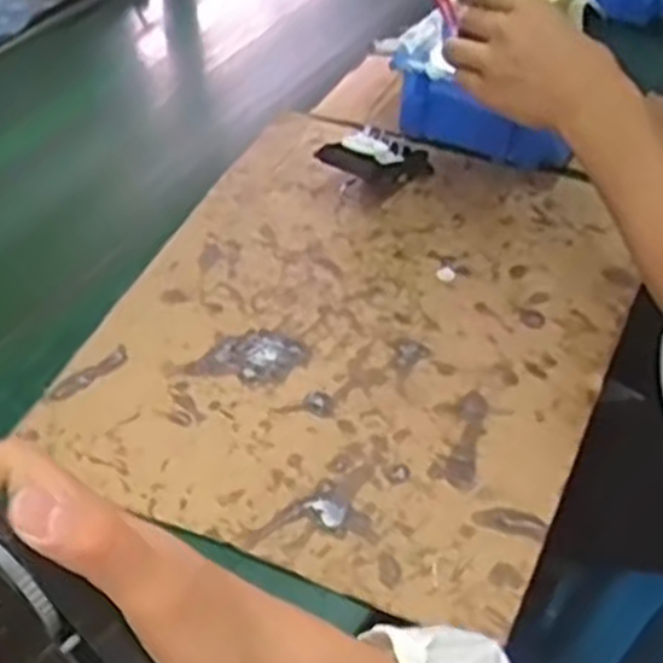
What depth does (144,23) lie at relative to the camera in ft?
4.60

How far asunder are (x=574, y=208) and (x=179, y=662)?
2.266 ft

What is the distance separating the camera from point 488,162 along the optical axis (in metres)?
0.95

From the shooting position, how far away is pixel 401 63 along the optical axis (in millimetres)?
942

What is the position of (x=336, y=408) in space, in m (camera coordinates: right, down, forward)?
(0.003, 0.059, 0.683)

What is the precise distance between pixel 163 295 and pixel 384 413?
0.22 m

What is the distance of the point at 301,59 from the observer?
4.241ft

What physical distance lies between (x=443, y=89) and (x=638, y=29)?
0.41 meters

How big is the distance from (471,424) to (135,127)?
0.96m

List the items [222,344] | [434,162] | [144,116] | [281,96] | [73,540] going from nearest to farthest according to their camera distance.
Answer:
[73,540]
[222,344]
[434,162]
[281,96]
[144,116]

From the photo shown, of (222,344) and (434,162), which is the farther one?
(434,162)

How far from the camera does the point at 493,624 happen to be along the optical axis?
55.8cm

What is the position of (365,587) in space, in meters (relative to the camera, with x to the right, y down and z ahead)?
(0.022, 0.165, 0.569)

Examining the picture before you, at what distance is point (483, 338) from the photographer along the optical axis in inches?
29.29

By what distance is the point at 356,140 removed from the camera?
0.87 m

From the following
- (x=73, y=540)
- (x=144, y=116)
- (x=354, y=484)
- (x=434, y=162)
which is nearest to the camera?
(x=73, y=540)

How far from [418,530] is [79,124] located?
3.091 feet

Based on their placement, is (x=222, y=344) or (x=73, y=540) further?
(x=222, y=344)

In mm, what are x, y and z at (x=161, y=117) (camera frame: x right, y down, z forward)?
(-282, -345, 1516)

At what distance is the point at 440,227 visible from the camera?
85.7 cm

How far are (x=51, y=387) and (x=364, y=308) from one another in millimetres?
266

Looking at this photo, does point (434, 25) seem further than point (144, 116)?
No

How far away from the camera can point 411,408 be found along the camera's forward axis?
2.250 feet
